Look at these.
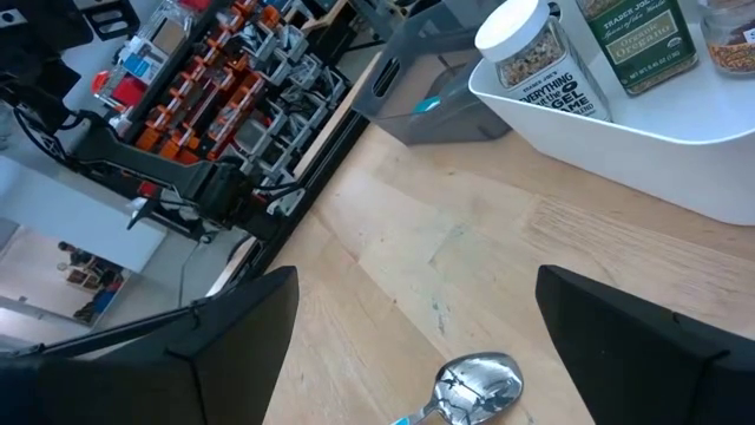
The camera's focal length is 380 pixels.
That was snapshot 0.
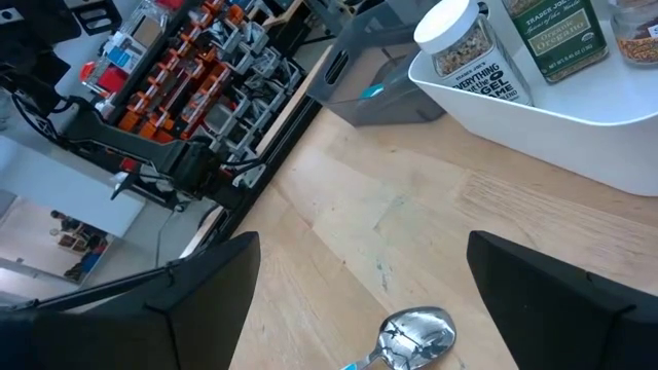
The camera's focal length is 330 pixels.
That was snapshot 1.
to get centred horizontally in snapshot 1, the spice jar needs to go left.
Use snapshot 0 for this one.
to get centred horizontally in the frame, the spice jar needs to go left.
